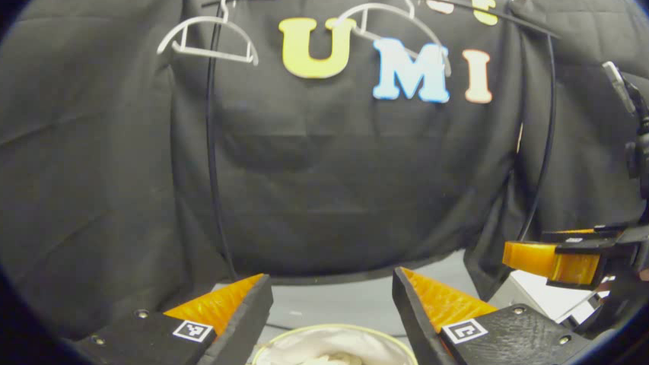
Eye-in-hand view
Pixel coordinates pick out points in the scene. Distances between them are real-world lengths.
dist point 298,105 to point 198,130: 0.489 m
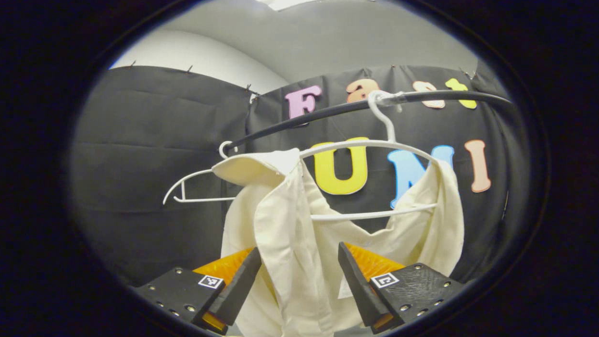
dist the shirt at 298,245 to point 414,134: 0.842 m
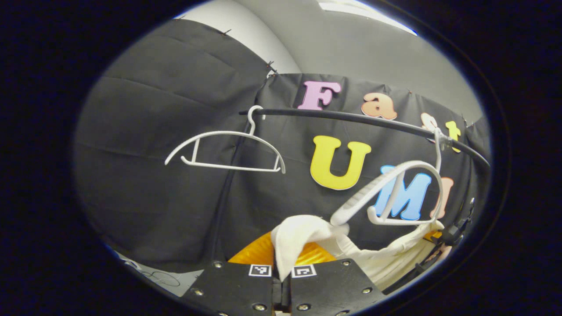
dist point 389,151 to point 251,144: 0.900 m
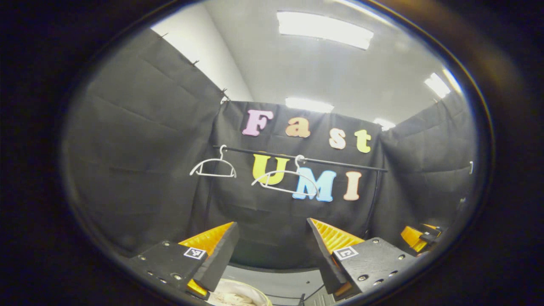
dist point 259,96 to point 278,242: 3.489 m
